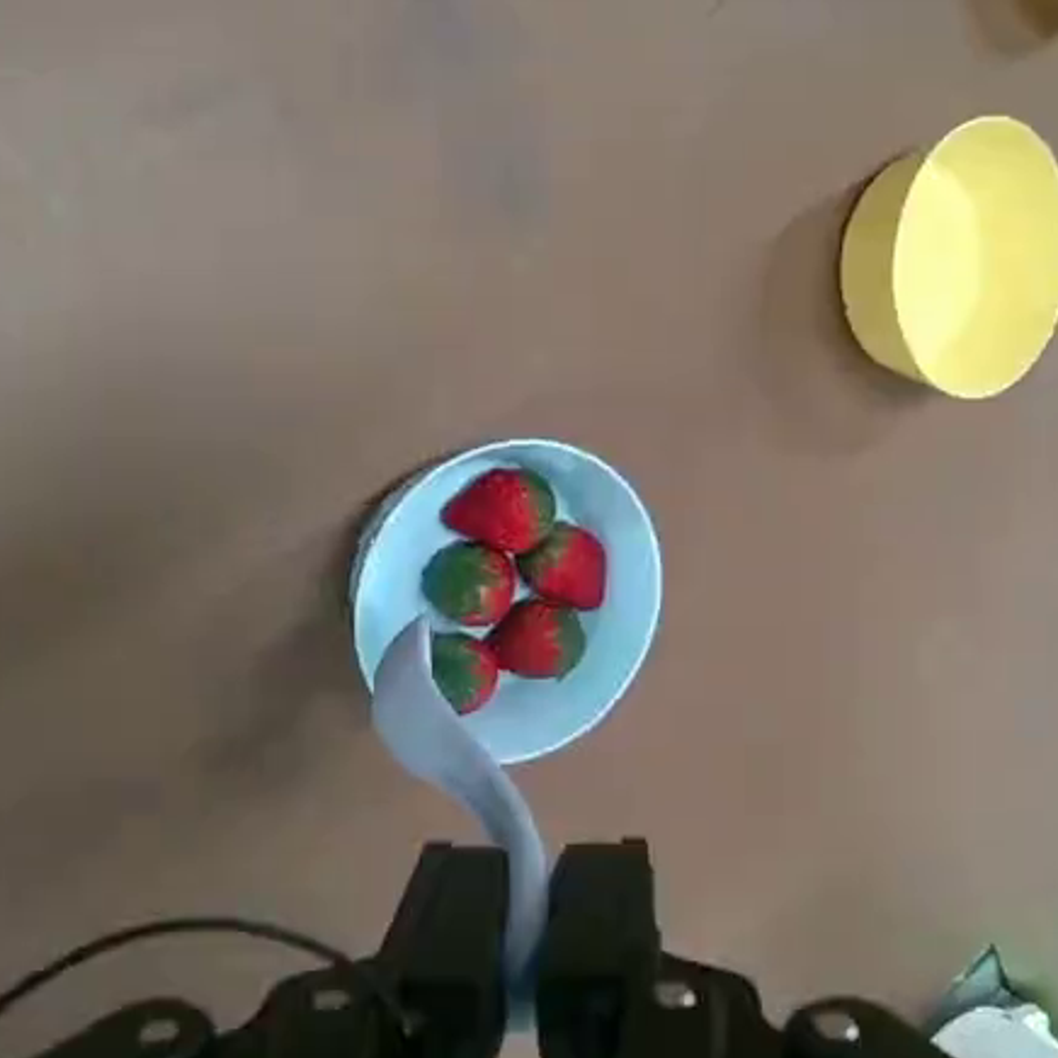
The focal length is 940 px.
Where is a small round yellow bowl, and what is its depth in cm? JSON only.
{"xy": [957, 248], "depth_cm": 46.1}
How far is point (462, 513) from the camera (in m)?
0.344
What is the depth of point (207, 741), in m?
0.336
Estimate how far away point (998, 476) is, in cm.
52.2
